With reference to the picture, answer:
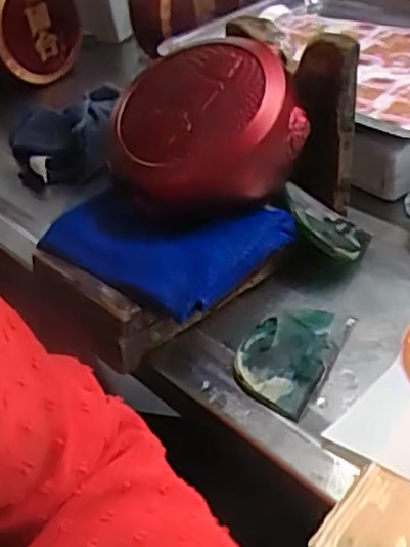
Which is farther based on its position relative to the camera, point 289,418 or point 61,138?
point 61,138

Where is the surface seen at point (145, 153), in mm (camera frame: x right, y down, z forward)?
(-39, -80, 470)

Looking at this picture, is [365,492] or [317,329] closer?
[365,492]

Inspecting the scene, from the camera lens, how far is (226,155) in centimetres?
46.1

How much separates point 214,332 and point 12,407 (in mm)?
208

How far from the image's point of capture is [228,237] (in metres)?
0.458

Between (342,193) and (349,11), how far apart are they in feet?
1.147

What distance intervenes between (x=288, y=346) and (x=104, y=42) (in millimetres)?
684

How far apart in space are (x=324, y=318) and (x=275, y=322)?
35 mm

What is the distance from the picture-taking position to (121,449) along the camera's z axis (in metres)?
0.320

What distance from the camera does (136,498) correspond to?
0.974ft

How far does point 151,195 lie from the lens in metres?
0.499

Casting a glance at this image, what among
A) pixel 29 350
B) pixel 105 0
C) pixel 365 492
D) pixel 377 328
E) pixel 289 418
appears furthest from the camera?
pixel 105 0

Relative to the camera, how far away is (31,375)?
0.960ft

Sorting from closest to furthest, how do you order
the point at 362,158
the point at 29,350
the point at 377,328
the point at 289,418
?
the point at 29,350 < the point at 289,418 < the point at 377,328 < the point at 362,158

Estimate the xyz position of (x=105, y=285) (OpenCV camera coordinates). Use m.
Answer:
(-0.065, 0.008, 0.460)

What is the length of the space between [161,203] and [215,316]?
0.091m

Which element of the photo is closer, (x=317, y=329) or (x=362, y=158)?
(x=317, y=329)

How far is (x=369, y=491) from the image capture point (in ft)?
1.126

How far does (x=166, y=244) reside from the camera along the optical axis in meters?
0.467

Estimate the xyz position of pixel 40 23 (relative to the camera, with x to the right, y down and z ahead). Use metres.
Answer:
(-0.190, -0.289, 0.839)

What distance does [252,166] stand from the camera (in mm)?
457

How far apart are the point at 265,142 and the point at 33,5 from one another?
1.584 feet
